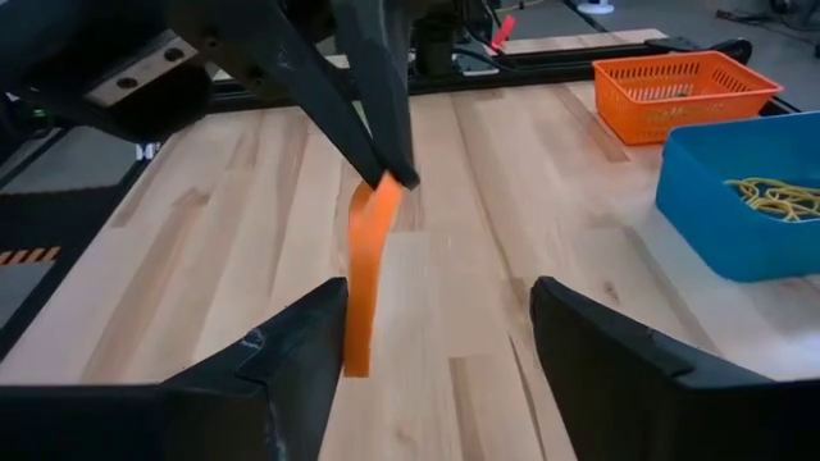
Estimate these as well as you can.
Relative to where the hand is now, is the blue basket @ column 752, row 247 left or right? right
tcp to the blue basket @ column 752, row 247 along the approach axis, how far 0.163m along the approach axis.
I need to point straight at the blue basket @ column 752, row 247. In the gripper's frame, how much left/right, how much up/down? Move the gripper 0.225m to the right and 0.057m down.
